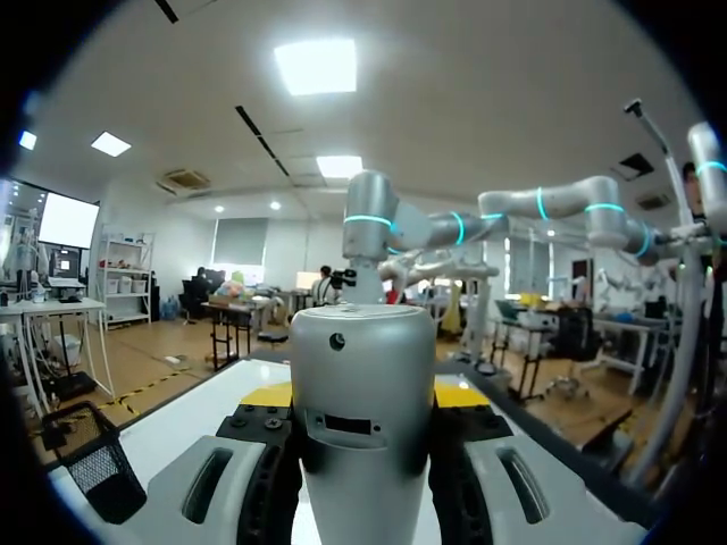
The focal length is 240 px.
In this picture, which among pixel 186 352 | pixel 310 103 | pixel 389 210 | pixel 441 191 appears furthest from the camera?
pixel 441 191

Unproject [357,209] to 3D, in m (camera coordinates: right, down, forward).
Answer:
(-0.024, -0.146, 0.477)

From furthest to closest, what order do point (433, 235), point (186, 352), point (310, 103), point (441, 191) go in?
1. point (441, 191)
2. point (186, 352)
3. point (310, 103)
4. point (433, 235)

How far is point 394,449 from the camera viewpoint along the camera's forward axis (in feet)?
0.217

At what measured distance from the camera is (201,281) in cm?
442.5

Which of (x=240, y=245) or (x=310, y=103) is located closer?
(x=310, y=103)

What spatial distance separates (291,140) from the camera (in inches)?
94.66

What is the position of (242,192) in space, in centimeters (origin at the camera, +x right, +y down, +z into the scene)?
(-228.6, -159.9, 371.7)

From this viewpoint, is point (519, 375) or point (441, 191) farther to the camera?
point (441, 191)

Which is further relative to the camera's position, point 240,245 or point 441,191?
point 240,245

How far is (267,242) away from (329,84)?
13.282ft

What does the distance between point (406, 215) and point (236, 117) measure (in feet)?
8.192

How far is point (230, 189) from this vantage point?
12.068 ft

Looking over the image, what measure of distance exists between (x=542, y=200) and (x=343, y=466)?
2.487 ft

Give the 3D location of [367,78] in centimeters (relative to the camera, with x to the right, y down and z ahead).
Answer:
(-1.3, -166.9, 147.0)

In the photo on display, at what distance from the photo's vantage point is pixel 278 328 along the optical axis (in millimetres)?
3425

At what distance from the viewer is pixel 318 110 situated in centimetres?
190.6

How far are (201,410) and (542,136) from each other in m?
3.090

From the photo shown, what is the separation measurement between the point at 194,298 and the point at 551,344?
273.10 inches

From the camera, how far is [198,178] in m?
3.040

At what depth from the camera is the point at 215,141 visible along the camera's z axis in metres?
2.149

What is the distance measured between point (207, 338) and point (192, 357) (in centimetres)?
95.8

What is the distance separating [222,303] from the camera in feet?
6.038
